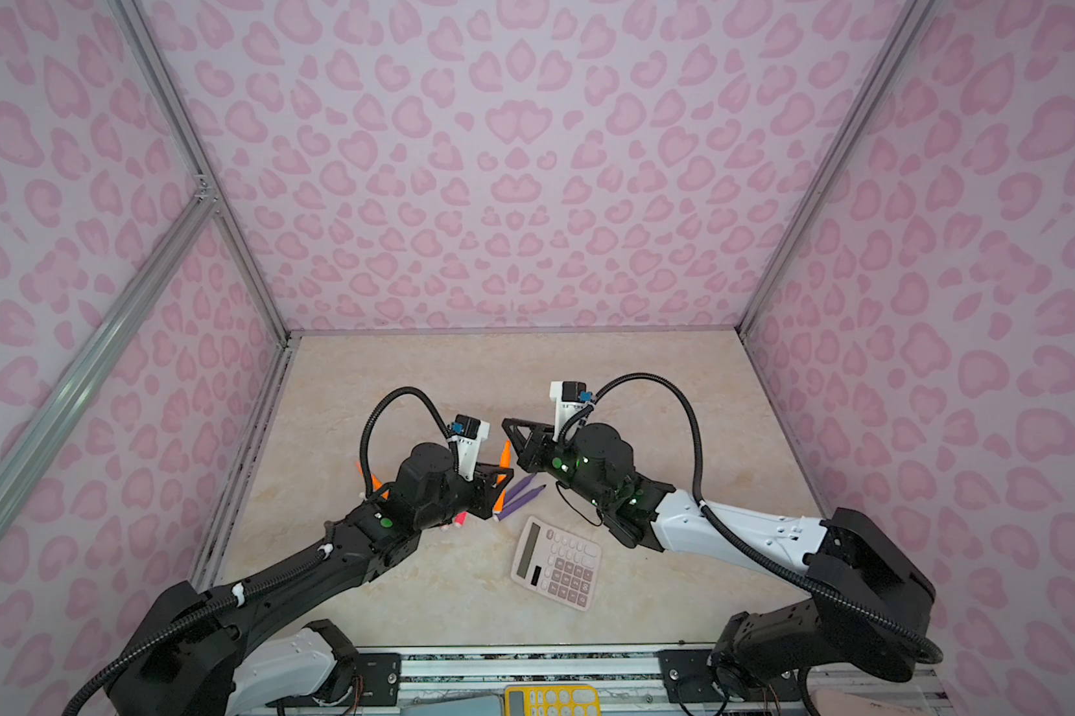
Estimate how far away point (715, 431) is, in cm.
104.7
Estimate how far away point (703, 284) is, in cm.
116.6
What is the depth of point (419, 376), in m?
1.142
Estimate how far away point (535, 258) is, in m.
1.107
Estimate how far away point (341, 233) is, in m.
1.056
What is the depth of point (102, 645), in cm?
70.5
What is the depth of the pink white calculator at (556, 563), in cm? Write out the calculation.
Opposite edges: (516, 546), (596, 580)
True size ≈ 15.1 cm
Size in pixels = √((596 - 516)² + (580 - 546)²) = 87 px
Focal length ≈ 480 px
Distance from the camera = focal length · true size / size in pixels = 480 · 15.1 / 87 = 83.3 cm
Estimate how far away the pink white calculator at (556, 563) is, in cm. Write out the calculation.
Opposite edges: (542, 595), (569, 531)
True size ≈ 11.7 cm
Size in pixels = √((569 - 542)² + (595 - 531)²) = 69 px
Distance from the camera = focal length · true size / size in pixels = 480 · 11.7 / 69 = 81.4 cm
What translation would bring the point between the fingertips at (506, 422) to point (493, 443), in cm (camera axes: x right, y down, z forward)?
-2.2, 2.4, -6.9
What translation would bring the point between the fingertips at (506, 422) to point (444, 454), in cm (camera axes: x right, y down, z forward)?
-8.7, 2.6, -15.1
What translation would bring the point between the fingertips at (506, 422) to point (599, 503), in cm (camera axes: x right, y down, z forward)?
12.2, 9.6, -13.2
